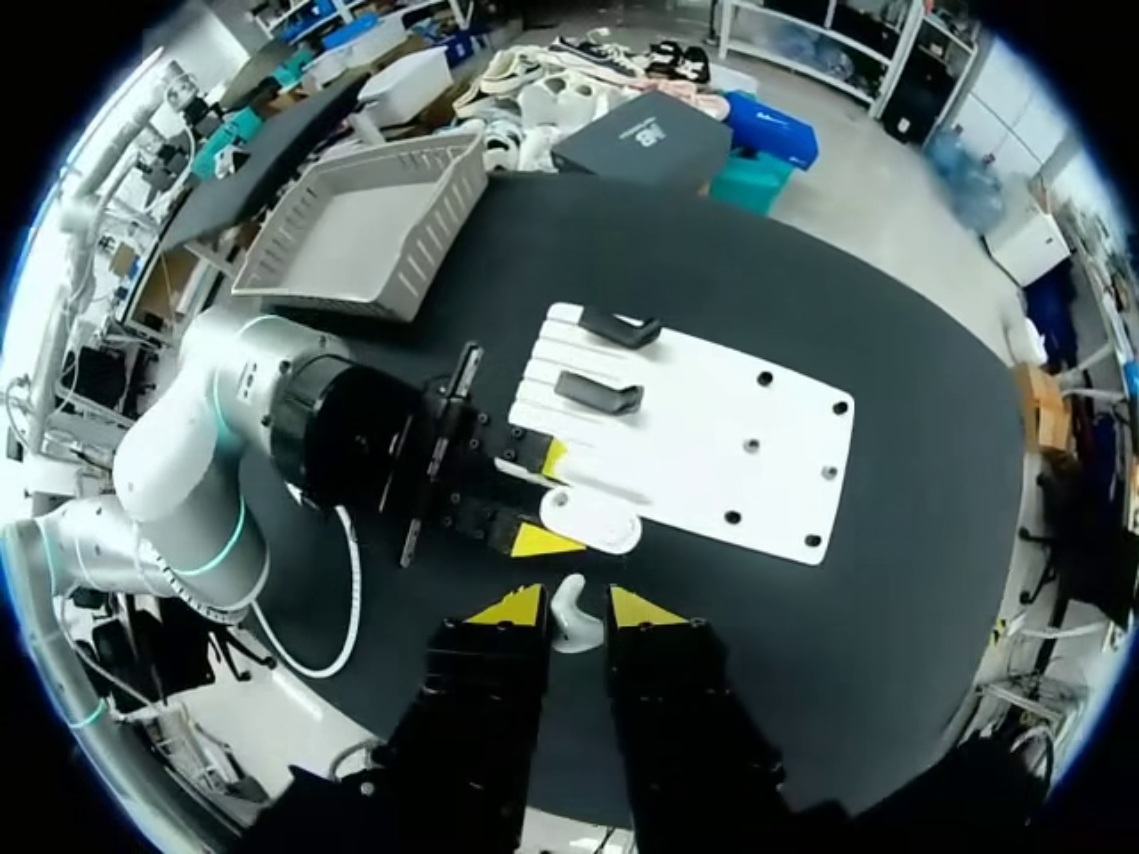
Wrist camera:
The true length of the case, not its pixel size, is 49 mm.
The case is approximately 26 mm in width.
